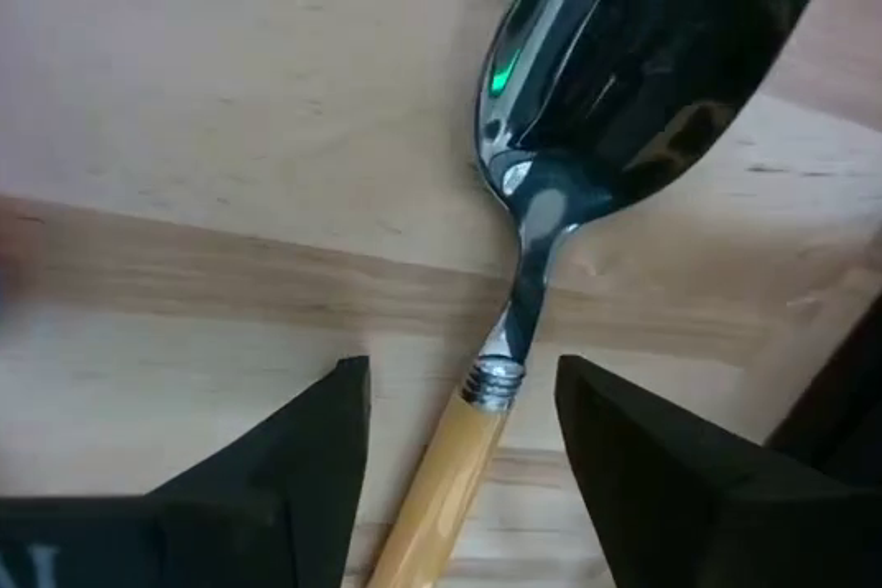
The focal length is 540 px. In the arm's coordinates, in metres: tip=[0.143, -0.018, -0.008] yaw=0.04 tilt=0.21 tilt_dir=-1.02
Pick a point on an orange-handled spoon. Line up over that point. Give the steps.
Orange-handled spoon: pixel (519, 313)
Spot straight below the gripper: (475, 382)
Gap right in the picture ≈ 0.007 m
Gap up in the picture ≈ 0.018 m
Picture right, in the arm's axes = (cos(yaw), sin(yaw)) = (cos(0.04), sin(0.04)) = (0.999, 0.040)
Picture up, in the arm's axes = (-sin(yaw), cos(yaw)) = (-0.040, 0.999)
Move = gap right · picture right + gap up · picture up = 0.007 · (0.999, 0.040) + 0.018 · (-0.040, 0.999) = (0.006, 0.018) m
Goal = tip + move = (0.143, -0.018) + (0.006, 0.018) = (0.149, 0.000) m
Length of the move = √(0.006² + 0.018²) = 0.019 m
Lined up already (within 0.02 m)? 0.019 < 0.02, so yes
